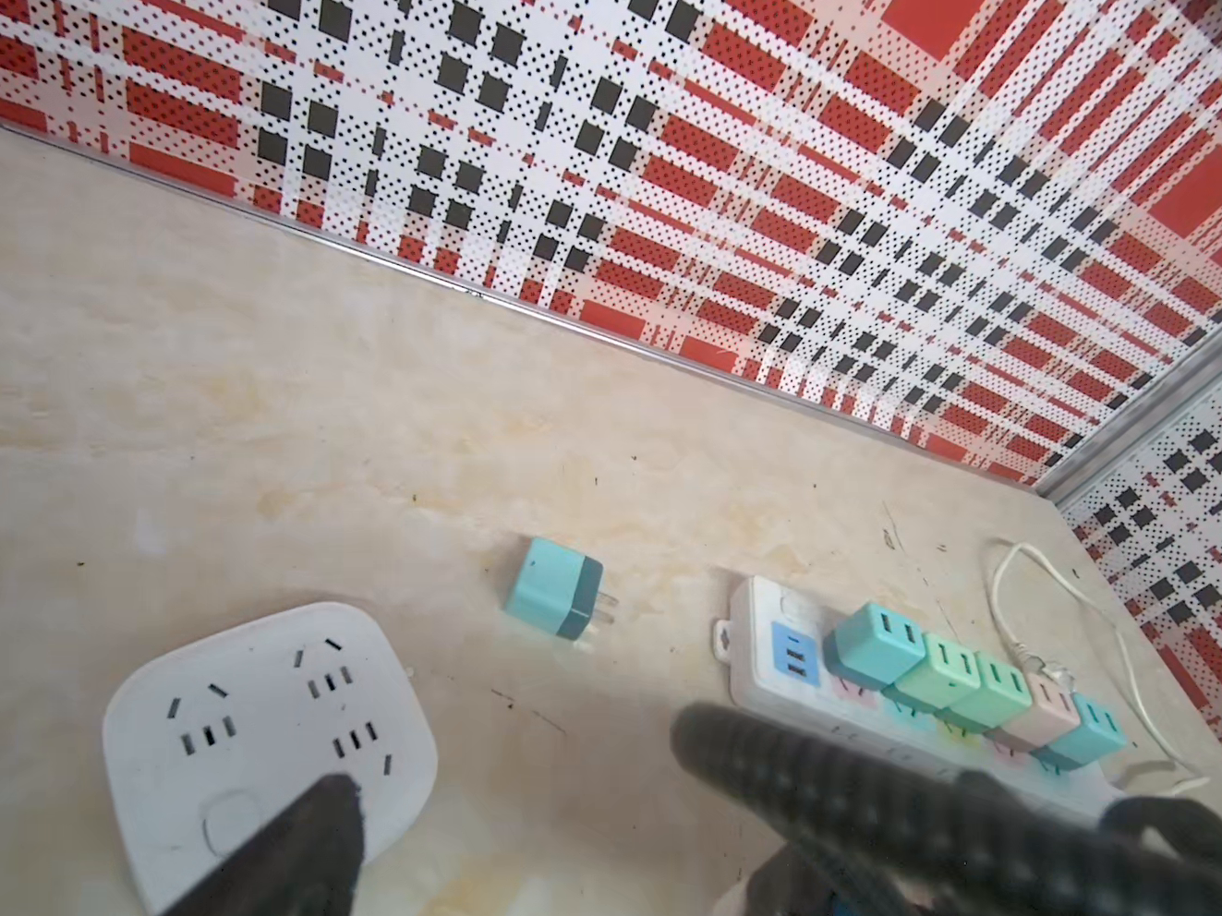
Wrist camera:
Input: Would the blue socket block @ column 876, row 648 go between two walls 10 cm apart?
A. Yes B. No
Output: A. Yes
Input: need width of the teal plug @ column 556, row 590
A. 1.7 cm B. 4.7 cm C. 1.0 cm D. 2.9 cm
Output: B. 4.7 cm
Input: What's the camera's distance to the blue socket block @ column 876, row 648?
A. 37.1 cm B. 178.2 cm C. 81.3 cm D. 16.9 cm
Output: A. 37.1 cm
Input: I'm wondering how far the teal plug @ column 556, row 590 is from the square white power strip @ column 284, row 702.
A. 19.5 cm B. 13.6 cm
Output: B. 13.6 cm
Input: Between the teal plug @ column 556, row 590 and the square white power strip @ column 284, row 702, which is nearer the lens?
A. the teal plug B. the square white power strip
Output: B. the square white power strip
